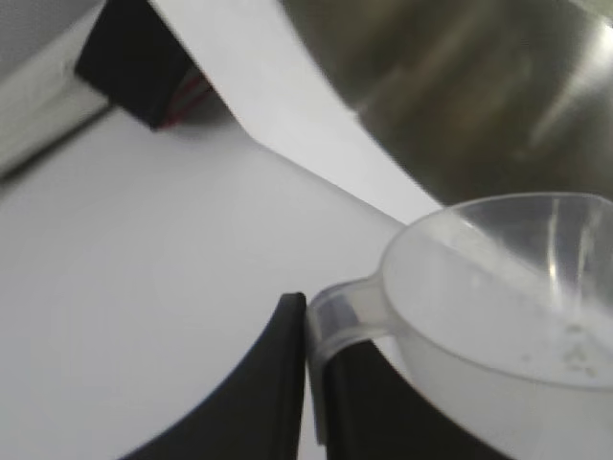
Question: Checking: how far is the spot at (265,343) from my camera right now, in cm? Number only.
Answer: 9.5

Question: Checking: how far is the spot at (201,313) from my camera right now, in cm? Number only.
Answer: 50.5

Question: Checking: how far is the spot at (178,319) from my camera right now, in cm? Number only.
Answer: 50.6

